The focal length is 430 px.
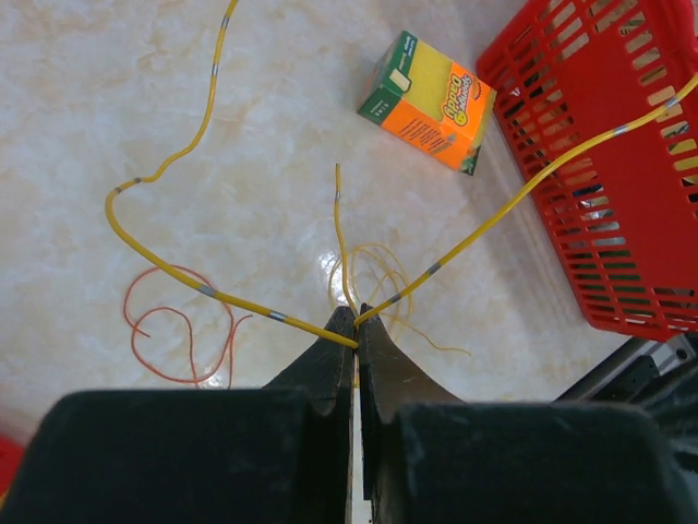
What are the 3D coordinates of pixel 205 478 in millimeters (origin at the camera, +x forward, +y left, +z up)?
(30, 11, -15)

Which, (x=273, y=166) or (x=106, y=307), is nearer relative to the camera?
(x=106, y=307)

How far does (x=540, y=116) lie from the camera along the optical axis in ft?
1.556

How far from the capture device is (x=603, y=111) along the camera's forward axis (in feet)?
1.328

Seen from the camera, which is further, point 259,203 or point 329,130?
point 329,130

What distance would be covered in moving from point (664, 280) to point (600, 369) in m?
0.192

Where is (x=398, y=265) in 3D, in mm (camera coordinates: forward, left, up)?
(475, -49, -3)

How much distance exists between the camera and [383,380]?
0.083 meters

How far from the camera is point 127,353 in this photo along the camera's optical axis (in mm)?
370

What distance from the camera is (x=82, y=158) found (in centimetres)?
37.2

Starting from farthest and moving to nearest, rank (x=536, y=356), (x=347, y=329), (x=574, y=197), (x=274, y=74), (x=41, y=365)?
(x=536, y=356) > (x=574, y=197) > (x=274, y=74) > (x=41, y=365) > (x=347, y=329)

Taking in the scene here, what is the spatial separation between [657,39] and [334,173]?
30.0 centimetres

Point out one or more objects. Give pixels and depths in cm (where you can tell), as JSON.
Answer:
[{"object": "green-orange sponge box", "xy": [428, 100], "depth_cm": 42.9}, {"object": "red cable", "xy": [190, 340]}, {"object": "yellow cable", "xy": [205, 290]}]

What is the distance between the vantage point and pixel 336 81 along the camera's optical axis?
0.469m

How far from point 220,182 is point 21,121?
0.168 metres

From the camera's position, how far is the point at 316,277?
43.9 cm

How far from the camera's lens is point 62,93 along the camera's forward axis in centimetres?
37.1
